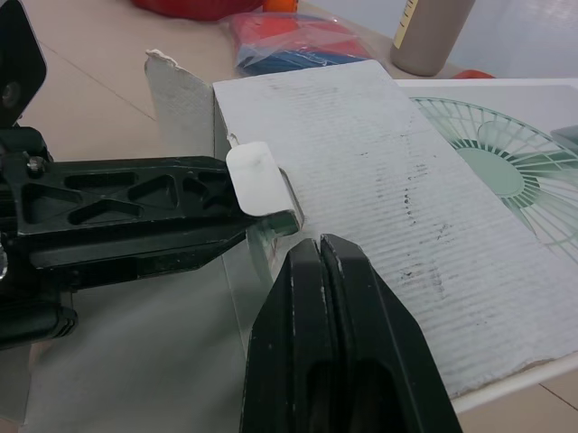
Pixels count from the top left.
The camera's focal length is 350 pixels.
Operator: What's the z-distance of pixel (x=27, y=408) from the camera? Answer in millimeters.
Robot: About 131 millimeters.
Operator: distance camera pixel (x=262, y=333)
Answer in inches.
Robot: It's roughly 2.5 inches from the lens.
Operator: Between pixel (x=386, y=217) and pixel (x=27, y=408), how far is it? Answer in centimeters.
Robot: The distance is about 14.8 centimeters.
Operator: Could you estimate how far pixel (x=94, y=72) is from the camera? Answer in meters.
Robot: It's about 0.306 meters away.
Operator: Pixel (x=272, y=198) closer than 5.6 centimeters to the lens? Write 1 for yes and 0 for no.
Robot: 0
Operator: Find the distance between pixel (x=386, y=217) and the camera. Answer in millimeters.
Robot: Its depth is about 115 millimeters.
